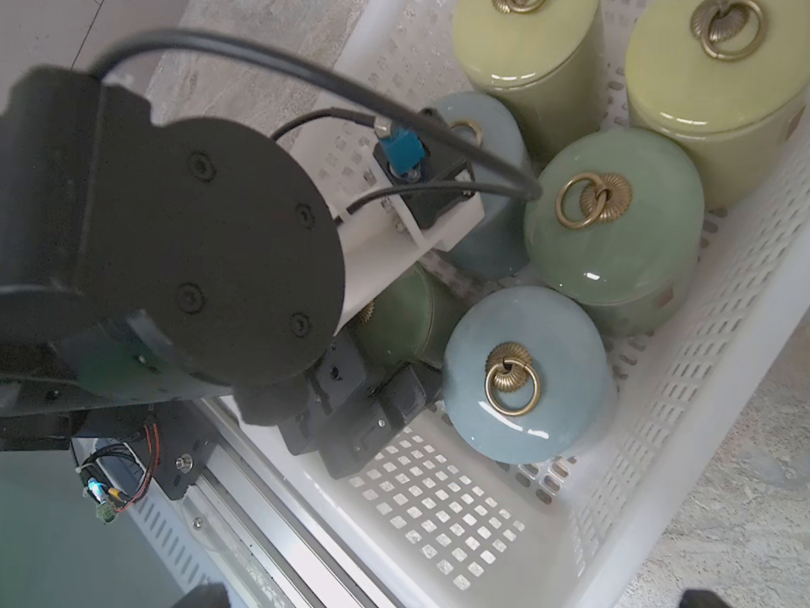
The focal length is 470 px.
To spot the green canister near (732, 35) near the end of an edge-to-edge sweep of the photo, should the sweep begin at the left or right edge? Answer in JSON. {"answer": "left"}
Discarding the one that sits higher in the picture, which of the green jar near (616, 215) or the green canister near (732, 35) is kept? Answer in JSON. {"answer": "the green jar"}
